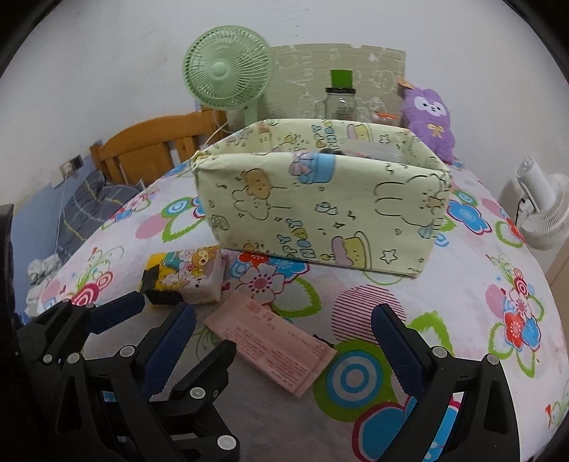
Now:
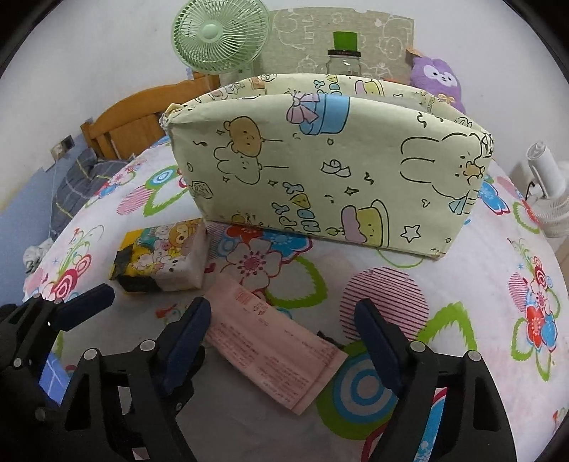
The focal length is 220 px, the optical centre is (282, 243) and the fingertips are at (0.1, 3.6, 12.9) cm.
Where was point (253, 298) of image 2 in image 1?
[262, 308]
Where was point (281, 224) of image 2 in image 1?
[284, 252]
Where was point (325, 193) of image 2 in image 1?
[318, 227]
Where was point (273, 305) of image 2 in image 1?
[278, 314]
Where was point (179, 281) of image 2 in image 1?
[203, 295]
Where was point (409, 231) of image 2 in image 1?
[387, 255]
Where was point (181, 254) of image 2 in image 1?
[204, 274]
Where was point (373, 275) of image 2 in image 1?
[358, 291]
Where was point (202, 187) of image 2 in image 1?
[221, 220]
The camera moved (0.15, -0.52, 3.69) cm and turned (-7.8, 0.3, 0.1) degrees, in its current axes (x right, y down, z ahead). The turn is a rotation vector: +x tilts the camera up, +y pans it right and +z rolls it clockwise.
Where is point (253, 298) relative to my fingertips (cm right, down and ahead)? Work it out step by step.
In image 1: (262, 308)
Lens distortion: small
Corrected for the turn = (262, 308) rotated by (7.8, -0.3, -0.1) degrees = (262, 277)
Disparity in y = 277 − 298 = -21 px
Pixels from centre = 277 − 243 = 34 px
Depth = (focal length × move down − pixels from centre × move ahead) ÷ disparity = (220 × (-0.52) − 34 × 3.69) ÷ (-21) = (-114.4 − 125.46) ÷ (-21) = -239.86 ÷ (-21) = 11.4 cm
Right of the camera = (x − centre x) × depth ÷ focal length = (253 − 282) × 11.4 ÷ 220 = -1.5 cm
Down from the camera = (y − centre y) × depth ÷ focal length = (298 − 243) × 11.4 ÷ 220 = 2.9 cm
Offset = (right, down, depth) − fingertips = (-1.5, 2.9, 11.4) − (0.1, 3.6, 12.9) = (-1.6, -0.7, -1.5) cm
Between the fingers? maybe
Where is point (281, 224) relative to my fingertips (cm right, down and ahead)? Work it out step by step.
In image 1: (284, 252)
Lens distortion: small
Corrected for the turn = (284, 252) rotated by (7.8, -0.3, -0.1) degrees = (283, 222)
Disparity in x = 283 − 281 = 2 px, too small to triangulate
Depth ≈ 15.2 cm
Right of the camera = (x − centre x) × depth ÷ focal length = (281 − 282) × 15.2 ÷ 220 = -0.1 cm
Down from the camera = (y − centre y) × depth ÷ focal length = (224 − 243) × 15.2 ÷ 220 = -1.3 cm
Offset = (right, down, depth) − fingertips = (-0.1, -1.3, 15.2) − (0.1, 3.6, 12.9) = (-0.2, -4.9, 2.3) cm
Between the fingers? no
